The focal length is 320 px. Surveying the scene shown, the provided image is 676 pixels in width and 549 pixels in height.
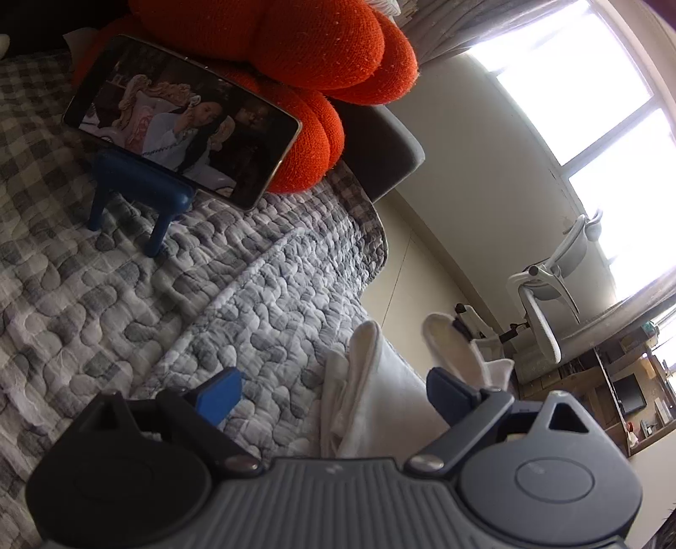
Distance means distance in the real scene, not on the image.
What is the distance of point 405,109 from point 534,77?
2.978 feet

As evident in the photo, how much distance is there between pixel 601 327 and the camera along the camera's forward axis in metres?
1.647

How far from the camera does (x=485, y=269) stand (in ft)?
6.618

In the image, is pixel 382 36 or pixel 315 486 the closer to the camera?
pixel 315 486

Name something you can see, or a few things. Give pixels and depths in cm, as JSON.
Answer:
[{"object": "blue stand", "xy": [140, 182], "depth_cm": 16.1}, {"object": "phone", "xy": [182, 131], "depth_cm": 16.7}]

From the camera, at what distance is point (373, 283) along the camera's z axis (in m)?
1.286

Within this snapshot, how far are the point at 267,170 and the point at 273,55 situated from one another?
4.48 inches

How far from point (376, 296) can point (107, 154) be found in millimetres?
1148

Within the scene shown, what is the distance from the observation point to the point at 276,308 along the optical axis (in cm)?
24.8

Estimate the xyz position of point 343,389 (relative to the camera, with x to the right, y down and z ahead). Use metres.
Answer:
(0.008, 0.066, 0.220)

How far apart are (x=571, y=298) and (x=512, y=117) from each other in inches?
45.01

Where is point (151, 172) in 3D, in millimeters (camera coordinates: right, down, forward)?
(-115, -79, 166)

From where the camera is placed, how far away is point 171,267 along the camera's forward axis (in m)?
0.203

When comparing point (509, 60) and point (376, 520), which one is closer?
point (376, 520)

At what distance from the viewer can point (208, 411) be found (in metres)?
0.104

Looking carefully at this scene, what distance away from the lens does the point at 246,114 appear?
18.1 cm

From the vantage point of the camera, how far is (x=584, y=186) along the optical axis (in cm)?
150.1

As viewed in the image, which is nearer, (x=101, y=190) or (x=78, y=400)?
(x=78, y=400)
